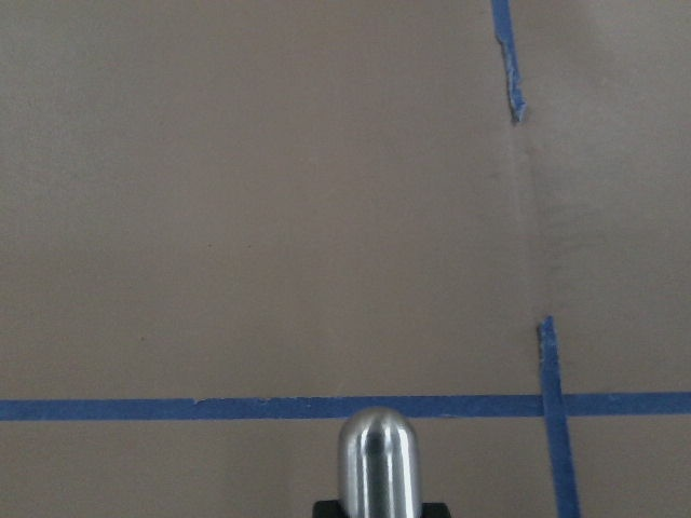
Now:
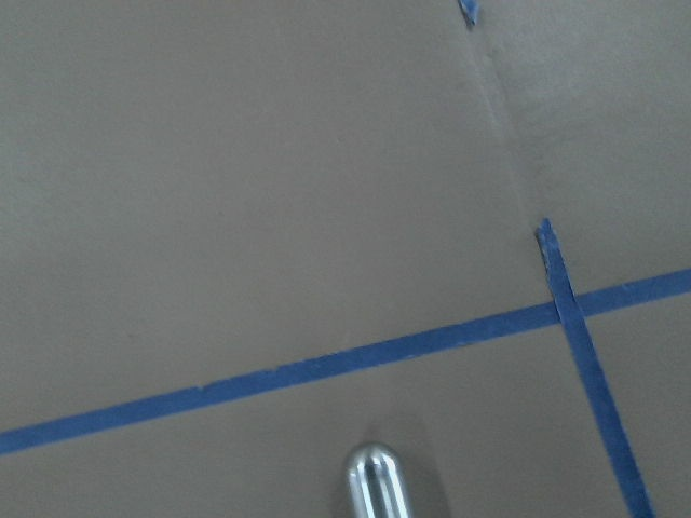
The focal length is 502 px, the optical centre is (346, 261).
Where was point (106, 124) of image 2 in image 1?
[166, 138]
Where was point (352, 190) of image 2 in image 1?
[375, 248]
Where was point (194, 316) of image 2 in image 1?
[205, 333]
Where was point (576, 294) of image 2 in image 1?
[563, 392]
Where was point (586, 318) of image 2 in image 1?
[569, 418]
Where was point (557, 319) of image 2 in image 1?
[541, 413]
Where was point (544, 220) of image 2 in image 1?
[548, 317]
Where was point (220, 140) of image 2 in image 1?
[265, 176]
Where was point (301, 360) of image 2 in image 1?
[294, 397]
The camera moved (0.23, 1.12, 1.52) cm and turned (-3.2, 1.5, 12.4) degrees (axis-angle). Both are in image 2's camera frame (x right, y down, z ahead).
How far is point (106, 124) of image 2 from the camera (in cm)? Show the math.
In image 1: (166, 138)
Lens distortion: small
Without the rotation = (166, 138) rotated by (3.2, -1.5, -12.4) degrees = (123, 151)
Parallax in y = 151 − 124 = 27 px
Pixels from centre = 151 − 261 = -110 px
Depth = (focal length × move down − pixels from centre × move ahead) / parallax = (502 × 1.12 − (-110) × 1.52) / 27 = (562.24 − (-167.2)) / 27 = 729.44 / 27 = 27.0 cm
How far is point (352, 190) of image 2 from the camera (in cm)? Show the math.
In image 1: (375, 248)
Lens distortion: small
Without the rotation = (375, 248) rotated by (3.2, -1.5, -12.4) degrees = (356, 216)
Parallax in y = 216 − 190 = 26 px
Pixels from centre = 216 − 261 = -45 px
Depth = (focal length × move down − pixels from centre × move ahead) / parallax = (502 × 1.12 − (-45) × 1.52) / 26 = (562.24 − (-68.4)) / 26 = 630.64 / 26 = 24.3 cm
